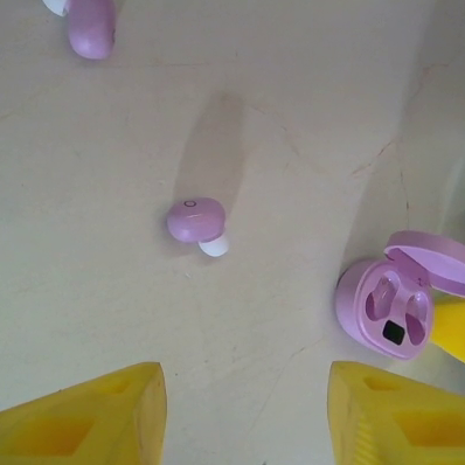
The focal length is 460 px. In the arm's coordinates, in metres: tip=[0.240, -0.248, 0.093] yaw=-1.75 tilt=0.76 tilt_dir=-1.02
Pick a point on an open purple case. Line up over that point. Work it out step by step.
Open purple case: pixel (396, 303)
Going straight down, the gripper lands at: (116, 323)
Error right in the picture: about 0.127 m
Error up in the picture: about -0.003 m
Picture right, in the arm's axes = (cos(yaw), sin(yaw)) = (cos(-1.75), sin(-1.75)) = (-0.178, -0.984)
Picture up, in the arm's axes = (-sin(yaw), cos(yaw)) = (0.984, -0.178)
Move = error right * picture right + error up * picture up = 0.127 * (-0.178, -0.984) + (-0.003) * (0.984, -0.178) = (-0.026, -0.124) m
New position = tip + move = (0.240, -0.248) + (-0.026, -0.124) = (0.214, -0.372) m
Length of the move = sqrt((-0.026)^2 + (-0.124)^2) = 0.127 m
Lined up to begin with (within 0.02 m)? 0.127 >= 0.02, so no
